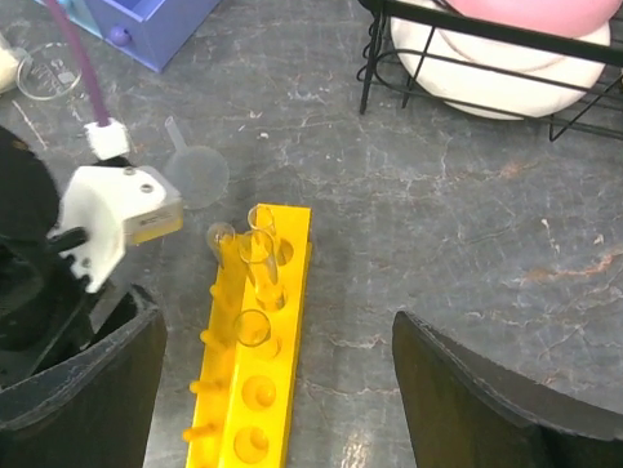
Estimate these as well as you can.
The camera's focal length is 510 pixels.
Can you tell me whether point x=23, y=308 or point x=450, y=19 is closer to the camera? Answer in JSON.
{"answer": "point x=23, y=308"}
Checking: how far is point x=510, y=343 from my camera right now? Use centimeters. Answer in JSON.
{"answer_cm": 42.3}
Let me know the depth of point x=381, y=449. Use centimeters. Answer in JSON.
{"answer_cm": 39.3}
